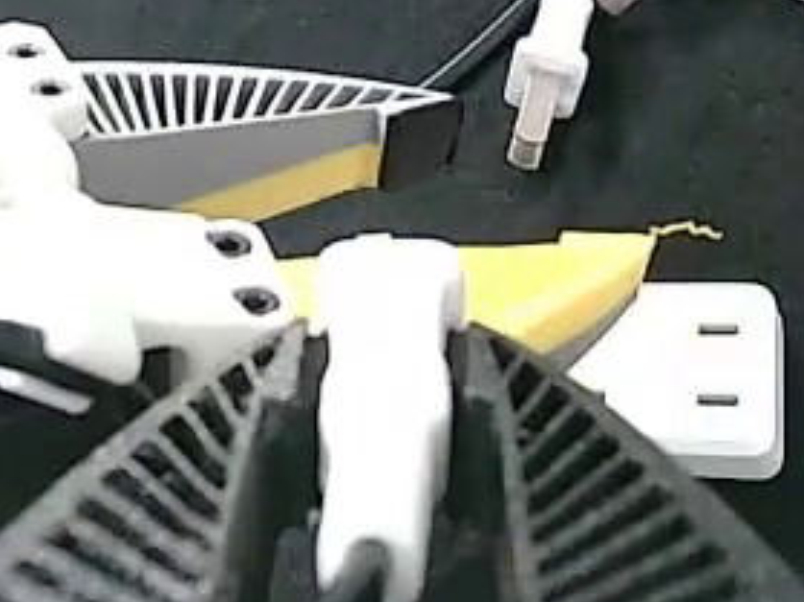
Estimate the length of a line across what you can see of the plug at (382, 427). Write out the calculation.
Actual size: about 1.2 cm
Endpoints: (318, 427), (450, 427)
Size in pixels = 450 - 318 = 132 px
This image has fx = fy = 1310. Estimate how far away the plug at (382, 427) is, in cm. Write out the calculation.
Distance from the camera = focal length * actual size / size in pixels = 1310 * 1.2 / 132 = 11.9 cm
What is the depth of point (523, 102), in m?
0.264
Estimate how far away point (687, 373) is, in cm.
23.3
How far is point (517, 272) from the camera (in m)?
0.172
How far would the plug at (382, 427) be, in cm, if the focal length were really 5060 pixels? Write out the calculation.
Distance from the camera = focal length * actual size / size in pixels = 5060 * 1.2 / 132 = 46.0 cm
